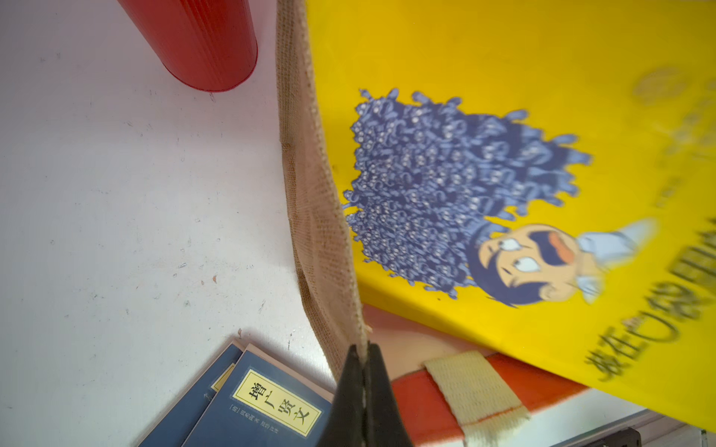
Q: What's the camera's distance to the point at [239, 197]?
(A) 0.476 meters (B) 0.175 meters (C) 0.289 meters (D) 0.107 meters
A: (C)
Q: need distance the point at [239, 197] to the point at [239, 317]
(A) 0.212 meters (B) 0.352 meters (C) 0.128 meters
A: (C)
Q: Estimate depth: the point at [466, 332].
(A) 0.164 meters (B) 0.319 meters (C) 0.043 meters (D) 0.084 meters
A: (A)
